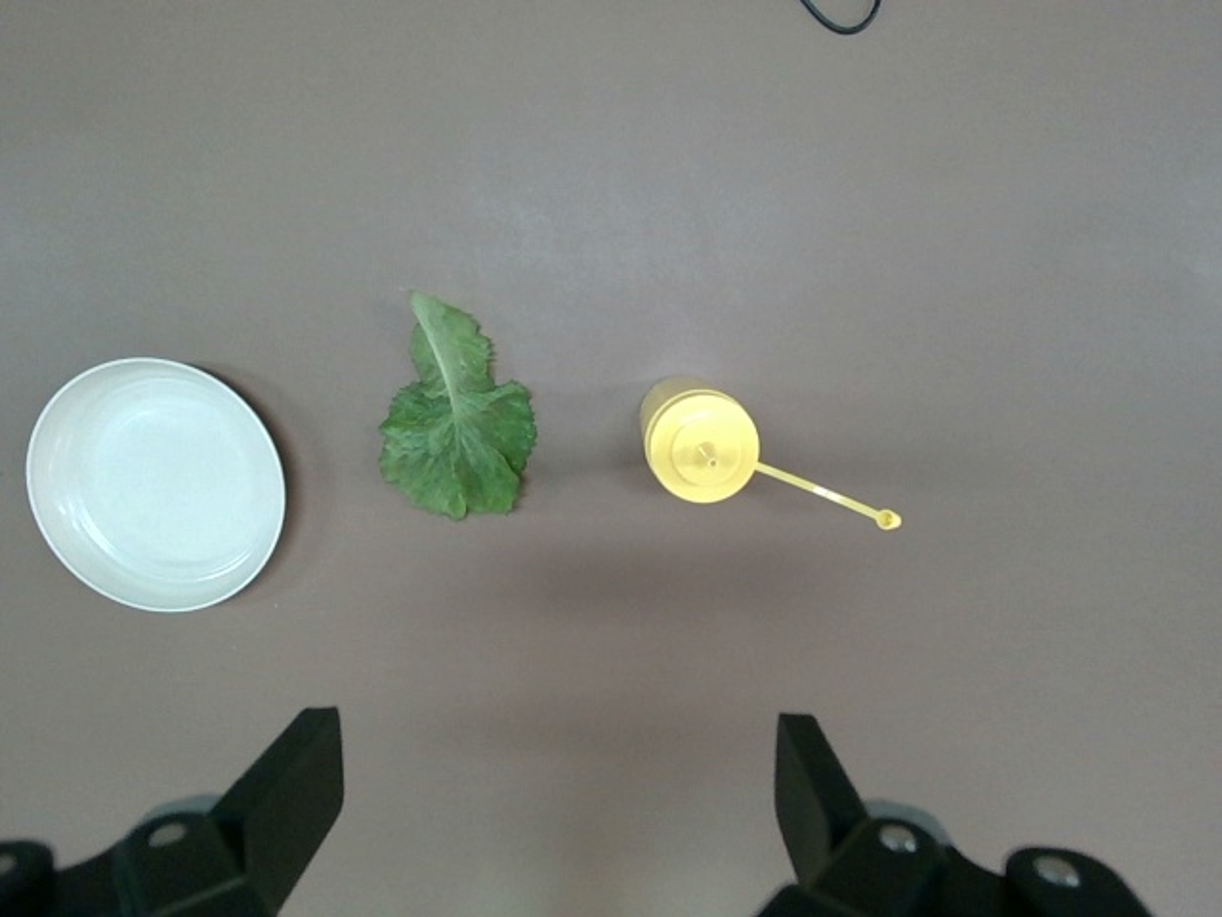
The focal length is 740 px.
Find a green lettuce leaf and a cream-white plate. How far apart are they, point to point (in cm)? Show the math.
Green lettuce leaf: pixel (455, 430), depth ≈ 56.1 cm
Cream-white plate: pixel (155, 476), depth ≈ 57.8 cm
Difference across the image ≈ 24.4 cm
Depth difference = 57.8 - 56.1 = 1.7 cm
Distance = sqrt(difference across the image^2 + depth difference^2) = sqrt(24.4^2 + 1.7^2) = 24.5 cm
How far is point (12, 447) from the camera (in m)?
0.582
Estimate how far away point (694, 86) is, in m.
0.532
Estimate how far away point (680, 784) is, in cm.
61.9
